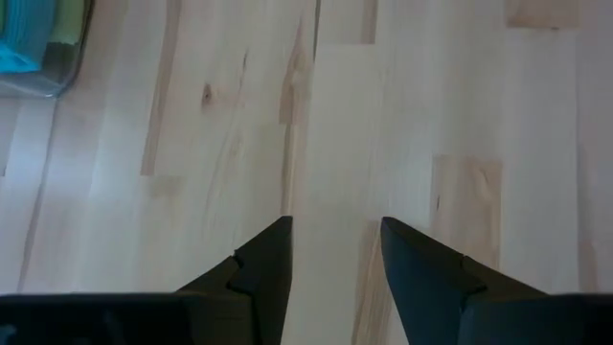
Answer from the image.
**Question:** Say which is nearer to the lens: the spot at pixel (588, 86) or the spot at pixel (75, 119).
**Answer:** the spot at pixel (588, 86)

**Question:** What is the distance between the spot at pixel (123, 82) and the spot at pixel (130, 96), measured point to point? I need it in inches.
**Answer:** 0.6 inches

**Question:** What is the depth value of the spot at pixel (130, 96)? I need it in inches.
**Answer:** 10.1 inches

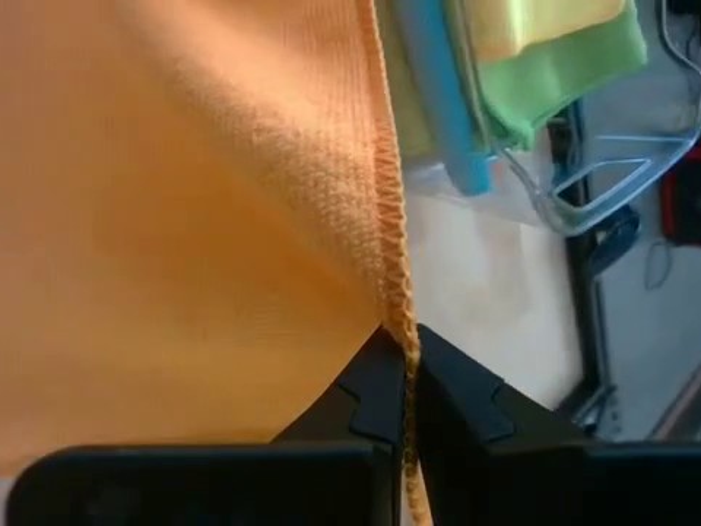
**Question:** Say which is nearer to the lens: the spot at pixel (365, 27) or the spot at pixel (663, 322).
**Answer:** the spot at pixel (365, 27)

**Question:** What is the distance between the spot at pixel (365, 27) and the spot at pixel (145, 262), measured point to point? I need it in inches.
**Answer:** 5.1 inches

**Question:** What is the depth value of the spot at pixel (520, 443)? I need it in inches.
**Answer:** 2.3 inches

